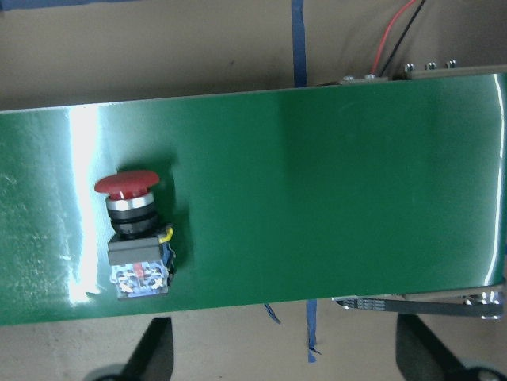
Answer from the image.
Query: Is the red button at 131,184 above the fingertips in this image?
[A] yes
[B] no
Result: A
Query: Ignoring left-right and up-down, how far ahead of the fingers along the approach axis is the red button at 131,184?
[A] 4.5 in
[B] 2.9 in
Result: B
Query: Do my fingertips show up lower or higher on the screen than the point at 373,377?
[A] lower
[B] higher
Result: B
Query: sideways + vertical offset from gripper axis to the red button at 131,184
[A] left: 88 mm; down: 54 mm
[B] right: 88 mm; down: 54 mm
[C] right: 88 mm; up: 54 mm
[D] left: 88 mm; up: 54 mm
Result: D
